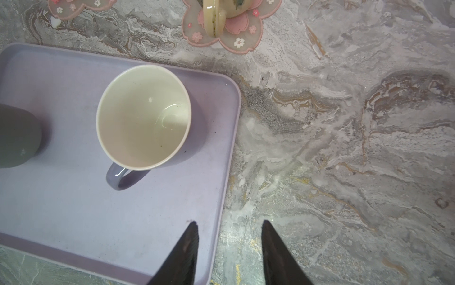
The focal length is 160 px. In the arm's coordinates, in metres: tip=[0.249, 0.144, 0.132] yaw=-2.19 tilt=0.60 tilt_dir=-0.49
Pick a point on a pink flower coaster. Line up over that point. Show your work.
Pink flower coaster: at (240, 37)
Where the gripper would land: (234, 191)
Offset right in the image ≈ 0.011 m
Offset up in the image ≈ 0.203 m
Image right, in the arm's axes = (cos(yaw), sin(yaw)) = (cos(-2.19), sin(-2.19)) = (-0.580, -0.814)
Image up, in the arm's axes = (-sin(yaw), cos(yaw)) = (0.814, -0.580)
Move = offset right × image right + offset up × image up = 0.011 × (-0.580, -0.814) + 0.203 × (0.814, -0.580) = (0.159, -0.127) m
New position = tip + move = (0.249, 0.144) + (0.159, -0.127) = (0.408, 0.017) m
Length of the move = √(0.159² + (-0.127)²) = 0.203 m
Lined up to begin with (within 0.02 m)? 0.203 ≥ 0.02, so no
